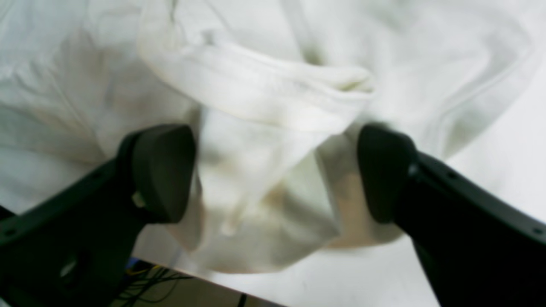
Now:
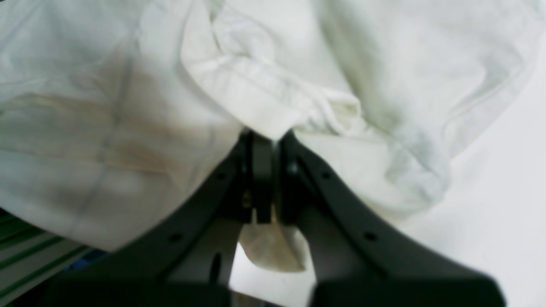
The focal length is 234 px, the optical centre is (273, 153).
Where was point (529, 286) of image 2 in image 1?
out of view
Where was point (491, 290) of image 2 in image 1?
on the gripper
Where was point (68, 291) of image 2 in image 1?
on the gripper
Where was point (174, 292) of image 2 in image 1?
on the gripper
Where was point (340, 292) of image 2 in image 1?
on the gripper
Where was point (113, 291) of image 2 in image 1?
on the gripper
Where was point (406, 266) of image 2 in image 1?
on the gripper
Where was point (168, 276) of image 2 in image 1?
on the gripper
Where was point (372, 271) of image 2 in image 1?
on the gripper
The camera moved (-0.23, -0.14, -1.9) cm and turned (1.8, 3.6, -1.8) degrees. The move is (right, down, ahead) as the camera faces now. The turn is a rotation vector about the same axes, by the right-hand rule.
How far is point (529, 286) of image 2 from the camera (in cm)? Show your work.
Match in image 1: out of view, so can't triangulate
Depth by eye ≈ 14.8 cm
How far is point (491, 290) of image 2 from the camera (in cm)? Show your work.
Match in image 1: it moves with the camera, so can't triangulate
Depth by eye ≈ 3.9 cm
